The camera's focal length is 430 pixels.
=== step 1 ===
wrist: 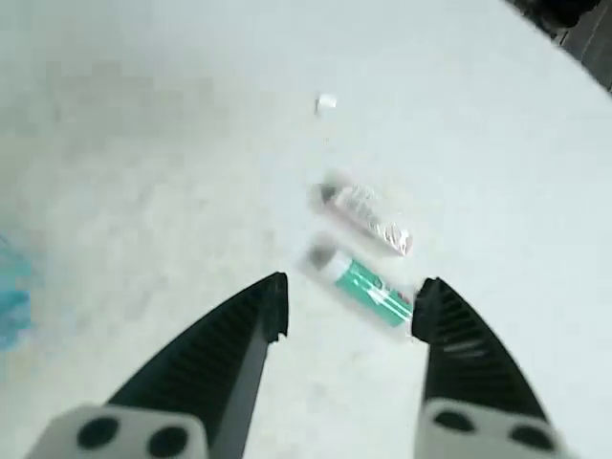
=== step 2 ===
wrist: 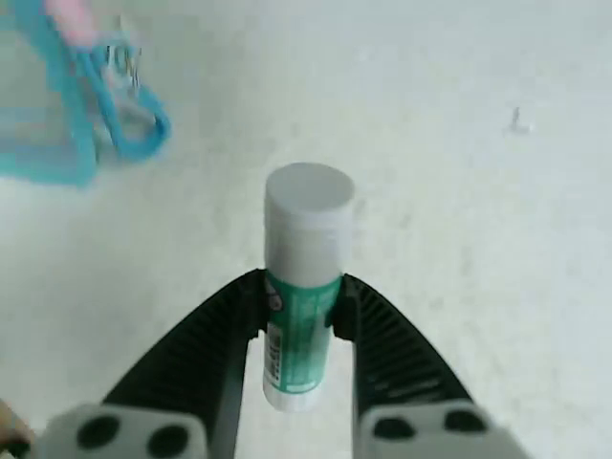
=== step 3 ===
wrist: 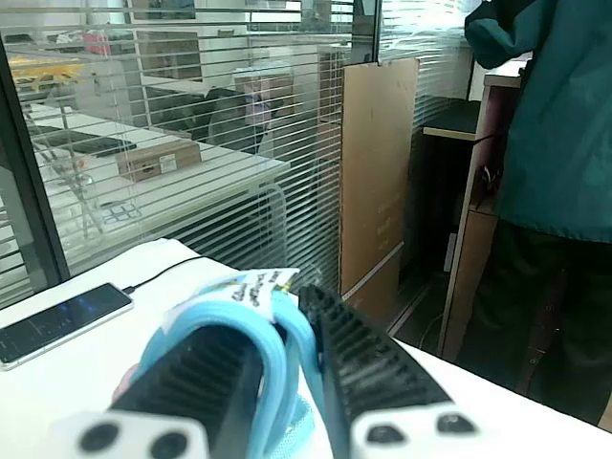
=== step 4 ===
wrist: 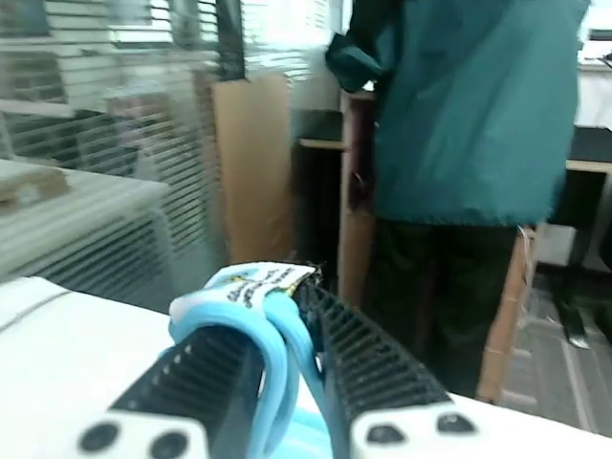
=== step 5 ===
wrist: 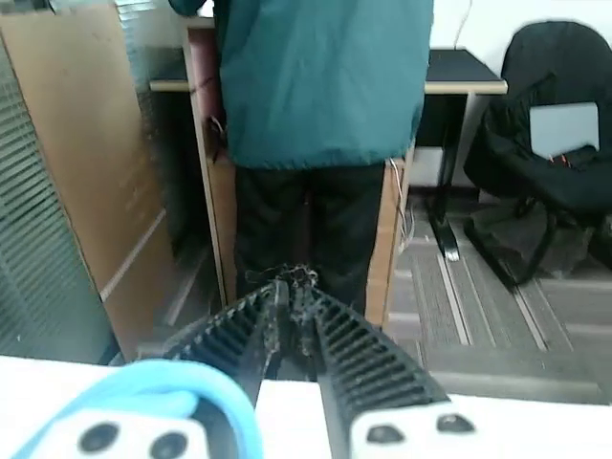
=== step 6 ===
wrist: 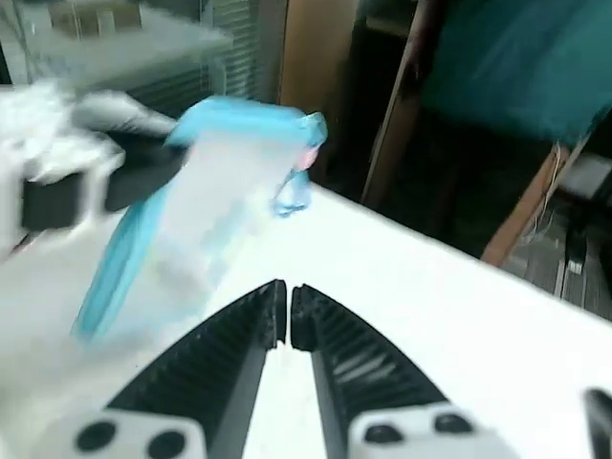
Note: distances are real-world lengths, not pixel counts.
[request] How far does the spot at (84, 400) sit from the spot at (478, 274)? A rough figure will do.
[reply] Roughly 18 inches in a straight line.
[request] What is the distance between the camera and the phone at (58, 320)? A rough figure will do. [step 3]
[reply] That's 22 inches.
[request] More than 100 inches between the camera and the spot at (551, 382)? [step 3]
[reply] No
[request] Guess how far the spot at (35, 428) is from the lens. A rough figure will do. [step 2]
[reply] Its depth is about 10 inches.
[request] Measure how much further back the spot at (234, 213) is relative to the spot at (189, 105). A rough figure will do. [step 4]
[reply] It's 9 inches deeper.
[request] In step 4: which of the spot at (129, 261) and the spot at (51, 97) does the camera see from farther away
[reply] The spot at (129, 261), it's more distant.
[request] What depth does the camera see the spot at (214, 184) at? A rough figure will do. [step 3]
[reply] That's 36 inches.
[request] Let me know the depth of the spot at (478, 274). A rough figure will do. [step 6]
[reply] The depth is 22 inches.
